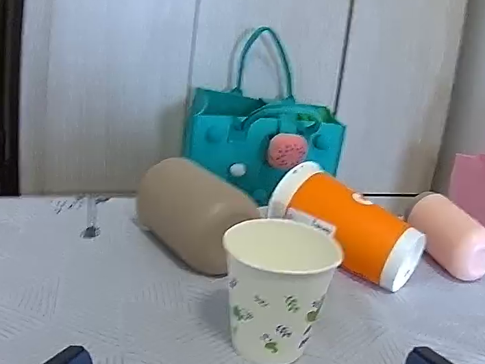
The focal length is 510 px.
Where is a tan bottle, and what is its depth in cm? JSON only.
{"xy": [185, 203], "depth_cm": 41.8}
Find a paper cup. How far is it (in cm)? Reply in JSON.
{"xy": [262, 308], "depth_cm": 30.9}
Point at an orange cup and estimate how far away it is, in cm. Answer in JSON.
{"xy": [383, 250], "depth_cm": 43.2}
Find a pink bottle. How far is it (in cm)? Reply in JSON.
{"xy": [459, 244], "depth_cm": 47.7}
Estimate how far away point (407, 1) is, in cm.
109.9
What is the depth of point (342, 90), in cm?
114.7
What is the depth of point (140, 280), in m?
0.407
